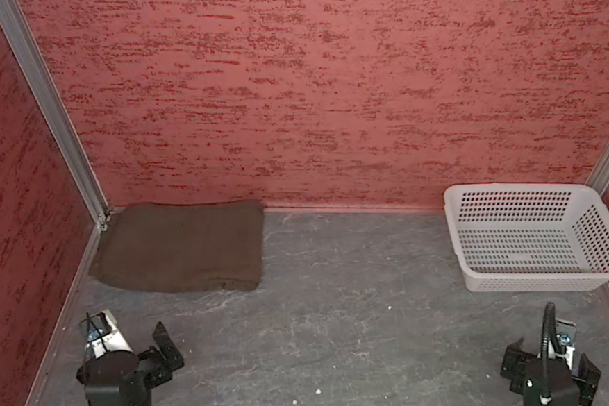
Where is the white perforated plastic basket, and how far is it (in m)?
(561, 237), 1.181 m
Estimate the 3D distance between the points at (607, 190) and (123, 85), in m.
1.097
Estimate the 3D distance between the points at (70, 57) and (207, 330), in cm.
59.2
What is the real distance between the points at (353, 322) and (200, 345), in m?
0.312
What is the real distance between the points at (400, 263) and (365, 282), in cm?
9.9
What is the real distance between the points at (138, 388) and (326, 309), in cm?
49.3
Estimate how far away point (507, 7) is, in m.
0.887
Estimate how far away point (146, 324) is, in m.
1.037
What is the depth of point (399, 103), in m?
1.030
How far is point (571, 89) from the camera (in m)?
1.018
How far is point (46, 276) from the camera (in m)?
1.043
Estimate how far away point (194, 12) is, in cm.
88.9
